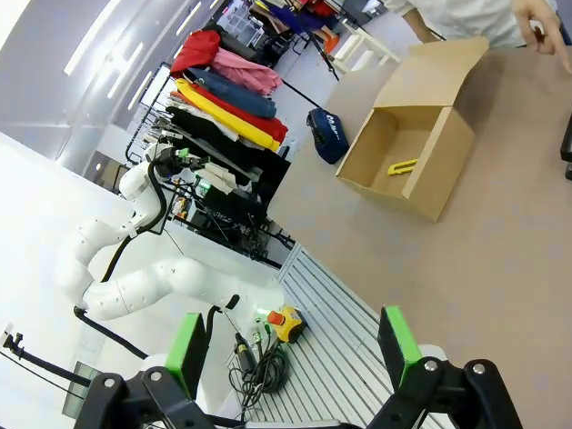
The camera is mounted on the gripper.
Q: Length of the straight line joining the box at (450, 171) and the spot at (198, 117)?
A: Close to 171.9 centimeters.
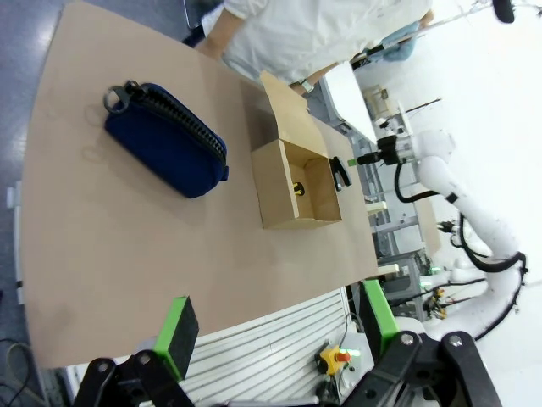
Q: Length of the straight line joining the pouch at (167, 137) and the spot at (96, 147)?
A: Close to 11.0 centimeters.
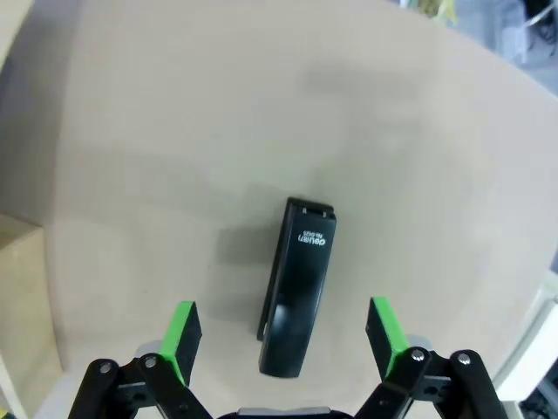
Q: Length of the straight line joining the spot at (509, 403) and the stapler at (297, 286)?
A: Close to 89.1 centimeters.
